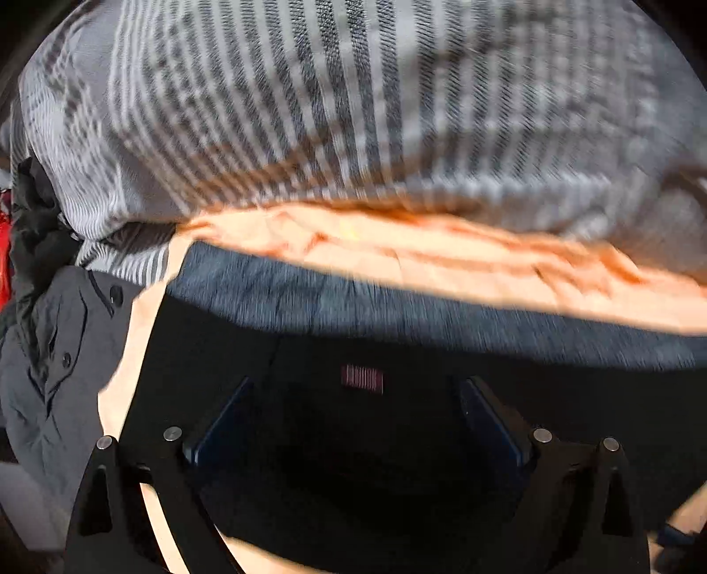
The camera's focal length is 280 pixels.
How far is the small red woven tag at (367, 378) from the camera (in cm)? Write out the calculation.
True span ~ 2.1 cm
Opposite edges: (341, 373), (383, 382)
Apparent span = sqrt((383 - 341)**2 + (382 - 373)**2) = 43 px
Depth = focal length * true span / apparent span = 280 * 2.1 / 43 = 13.7 cm
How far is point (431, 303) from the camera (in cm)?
14.0
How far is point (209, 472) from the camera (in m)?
0.064
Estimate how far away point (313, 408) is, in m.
0.117
